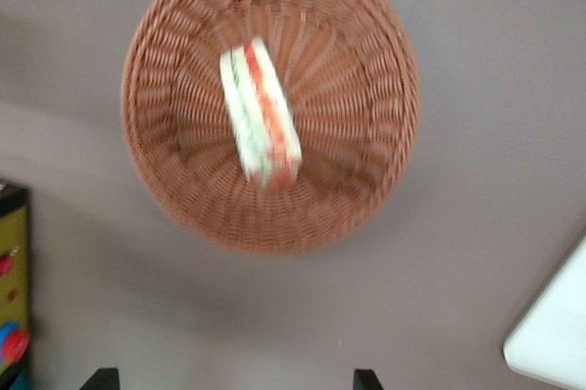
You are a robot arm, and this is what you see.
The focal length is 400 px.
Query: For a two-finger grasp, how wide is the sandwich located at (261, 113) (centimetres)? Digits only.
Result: 5.1
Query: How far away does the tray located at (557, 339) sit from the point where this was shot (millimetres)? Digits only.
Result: 526
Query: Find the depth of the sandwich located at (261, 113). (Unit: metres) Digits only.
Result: 0.346
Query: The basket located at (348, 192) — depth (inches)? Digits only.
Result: 17.4
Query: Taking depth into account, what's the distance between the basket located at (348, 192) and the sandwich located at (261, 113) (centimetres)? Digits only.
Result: 14.6
